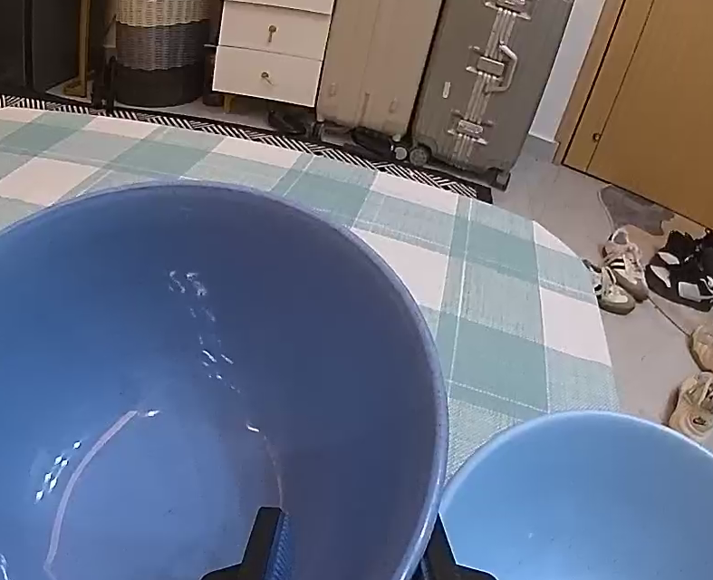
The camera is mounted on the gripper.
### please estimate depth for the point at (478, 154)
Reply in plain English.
Estimated at 1.912 m.

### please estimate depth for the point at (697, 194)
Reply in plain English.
Estimated at 2.331 m.

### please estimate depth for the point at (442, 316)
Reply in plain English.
Estimated at 0.414 m.

